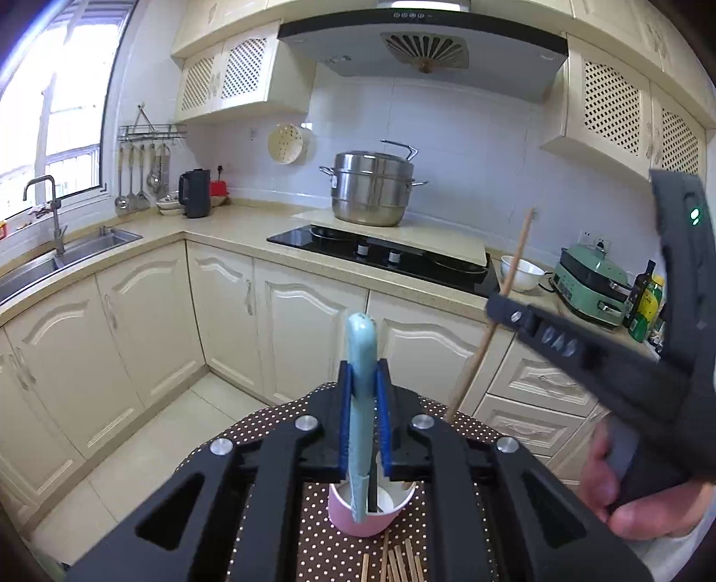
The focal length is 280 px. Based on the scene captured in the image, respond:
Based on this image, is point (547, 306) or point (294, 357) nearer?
point (547, 306)

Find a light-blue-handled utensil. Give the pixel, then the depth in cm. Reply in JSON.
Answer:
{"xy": [361, 349], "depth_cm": 10.8}

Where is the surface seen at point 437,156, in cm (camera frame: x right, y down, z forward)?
(32.9, -60.2, 102.0)

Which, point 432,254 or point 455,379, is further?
point 432,254

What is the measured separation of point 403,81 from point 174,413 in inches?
72.62

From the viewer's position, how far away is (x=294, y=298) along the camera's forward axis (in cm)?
84.9

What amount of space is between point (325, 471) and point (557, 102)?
42.50 inches

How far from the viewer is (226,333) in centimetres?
107.9

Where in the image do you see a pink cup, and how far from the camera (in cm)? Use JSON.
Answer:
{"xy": [367, 522], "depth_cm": 19.2}

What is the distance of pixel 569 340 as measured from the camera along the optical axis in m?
0.074

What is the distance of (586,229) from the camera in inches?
34.20

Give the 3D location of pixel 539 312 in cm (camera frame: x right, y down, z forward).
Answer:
(7.9, 0.6, 10.3)

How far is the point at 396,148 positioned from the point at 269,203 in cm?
79.4

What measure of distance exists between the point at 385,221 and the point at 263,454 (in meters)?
0.900

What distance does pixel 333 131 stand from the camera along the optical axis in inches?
44.58

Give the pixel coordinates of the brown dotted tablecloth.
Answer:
(269, 425)

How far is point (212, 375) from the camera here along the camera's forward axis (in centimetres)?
128.6

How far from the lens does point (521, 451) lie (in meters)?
0.058

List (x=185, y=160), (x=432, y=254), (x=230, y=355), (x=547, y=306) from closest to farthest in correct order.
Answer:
(x=547, y=306), (x=432, y=254), (x=230, y=355), (x=185, y=160)

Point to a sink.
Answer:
(67, 251)

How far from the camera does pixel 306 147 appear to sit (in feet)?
3.970
